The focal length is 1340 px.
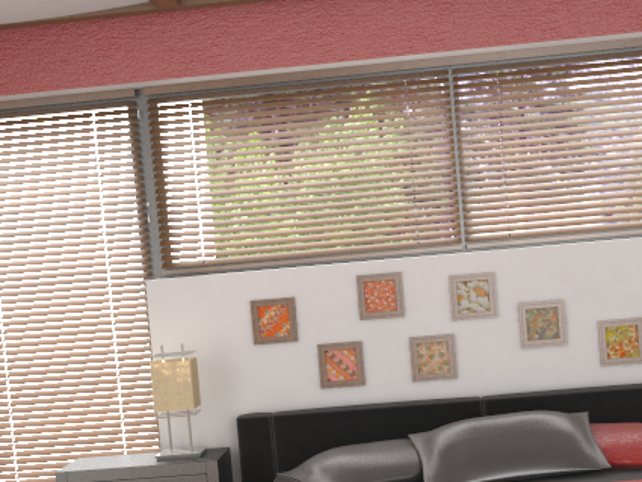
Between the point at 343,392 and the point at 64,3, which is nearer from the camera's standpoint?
the point at 64,3

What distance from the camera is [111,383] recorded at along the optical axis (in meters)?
6.32

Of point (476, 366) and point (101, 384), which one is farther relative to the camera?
point (101, 384)

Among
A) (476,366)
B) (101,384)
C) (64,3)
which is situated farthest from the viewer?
(101,384)

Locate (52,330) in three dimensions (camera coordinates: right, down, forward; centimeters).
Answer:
(-130, 43, 642)

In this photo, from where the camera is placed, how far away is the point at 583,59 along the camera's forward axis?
620 cm

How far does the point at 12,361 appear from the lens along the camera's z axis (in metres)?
6.36

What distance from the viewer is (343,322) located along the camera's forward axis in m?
5.98

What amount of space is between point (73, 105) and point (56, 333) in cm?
108

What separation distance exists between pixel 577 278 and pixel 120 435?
89.2 inches

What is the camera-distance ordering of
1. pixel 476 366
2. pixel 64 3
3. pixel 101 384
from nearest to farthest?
pixel 64 3
pixel 476 366
pixel 101 384

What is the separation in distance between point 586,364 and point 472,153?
3.64 ft

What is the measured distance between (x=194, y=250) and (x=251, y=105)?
2.39 ft

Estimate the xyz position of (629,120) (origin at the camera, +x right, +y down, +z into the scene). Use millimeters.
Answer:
(1414, -550, 6244)

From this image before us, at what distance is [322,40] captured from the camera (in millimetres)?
6102

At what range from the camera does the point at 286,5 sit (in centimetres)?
611

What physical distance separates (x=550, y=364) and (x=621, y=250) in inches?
23.2

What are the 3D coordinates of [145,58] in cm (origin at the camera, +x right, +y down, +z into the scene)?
(-80, -83, 616)

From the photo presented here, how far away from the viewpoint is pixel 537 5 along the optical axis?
6041mm

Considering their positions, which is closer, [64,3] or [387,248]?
[64,3]

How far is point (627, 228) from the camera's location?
6209 mm

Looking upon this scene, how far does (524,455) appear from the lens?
5.11 meters

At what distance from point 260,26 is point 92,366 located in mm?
1775
